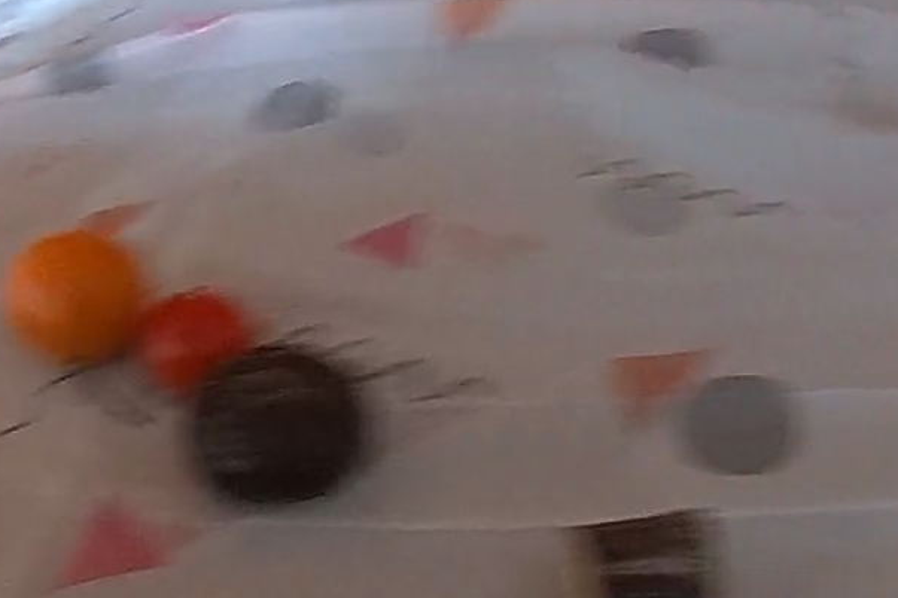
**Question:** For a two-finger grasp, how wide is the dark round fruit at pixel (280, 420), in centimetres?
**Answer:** Roughly 4.0 centimetres

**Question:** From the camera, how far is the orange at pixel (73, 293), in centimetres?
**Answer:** Roughly 23.1 centimetres

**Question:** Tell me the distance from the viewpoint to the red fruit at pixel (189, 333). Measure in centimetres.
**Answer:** Roughly 22.8 centimetres

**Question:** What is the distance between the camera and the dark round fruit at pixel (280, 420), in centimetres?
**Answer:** Roughly 20.2 centimetres

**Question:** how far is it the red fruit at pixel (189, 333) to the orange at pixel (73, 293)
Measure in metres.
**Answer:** Roughly 0.035 metres

